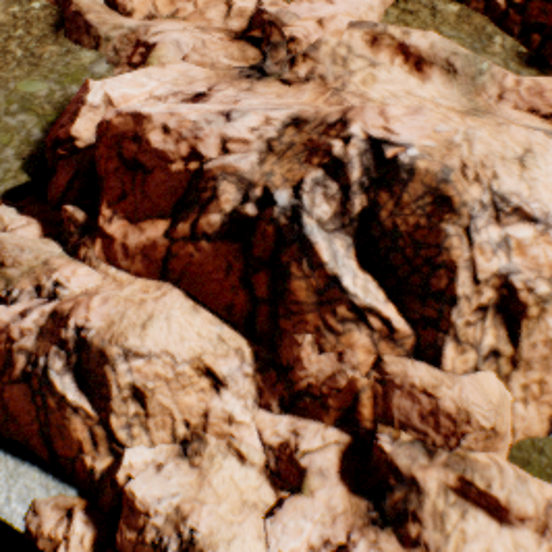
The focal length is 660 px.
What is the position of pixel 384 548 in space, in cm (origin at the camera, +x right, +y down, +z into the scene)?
(261, 644, 1860)

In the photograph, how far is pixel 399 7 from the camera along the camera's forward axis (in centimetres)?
3570

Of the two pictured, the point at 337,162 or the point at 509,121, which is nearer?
the point at 337,162

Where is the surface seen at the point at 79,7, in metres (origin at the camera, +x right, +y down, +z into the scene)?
(-10.71, -14.53, 33.46)

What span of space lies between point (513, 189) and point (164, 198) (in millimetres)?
10985

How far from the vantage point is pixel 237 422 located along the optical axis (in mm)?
20536

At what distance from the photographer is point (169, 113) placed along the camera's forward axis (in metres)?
22.2

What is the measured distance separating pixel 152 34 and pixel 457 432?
23047 millimetres

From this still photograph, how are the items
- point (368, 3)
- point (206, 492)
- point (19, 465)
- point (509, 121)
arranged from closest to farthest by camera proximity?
point (206, 492), point (19, 465), point (509, 121), point (368, 3)

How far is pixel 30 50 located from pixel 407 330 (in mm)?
24744

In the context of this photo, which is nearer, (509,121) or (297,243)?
(297,243)

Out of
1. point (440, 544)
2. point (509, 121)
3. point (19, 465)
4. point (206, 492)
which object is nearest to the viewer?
point (440, 544)

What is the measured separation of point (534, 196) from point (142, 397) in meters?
12.7

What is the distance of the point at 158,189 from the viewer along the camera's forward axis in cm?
2245

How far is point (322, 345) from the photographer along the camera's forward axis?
2010 centimetres

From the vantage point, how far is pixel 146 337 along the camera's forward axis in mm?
19670

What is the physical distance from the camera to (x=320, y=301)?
65.0 ft

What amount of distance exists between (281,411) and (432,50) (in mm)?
18558

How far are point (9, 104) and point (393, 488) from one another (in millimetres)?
23163

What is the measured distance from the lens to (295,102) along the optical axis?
86.7 feet

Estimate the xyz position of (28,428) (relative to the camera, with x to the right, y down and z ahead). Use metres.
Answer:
(-7.39, 4.33, 20.78)

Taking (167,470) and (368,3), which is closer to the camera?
(167,470)

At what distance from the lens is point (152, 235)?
21893 millimetres
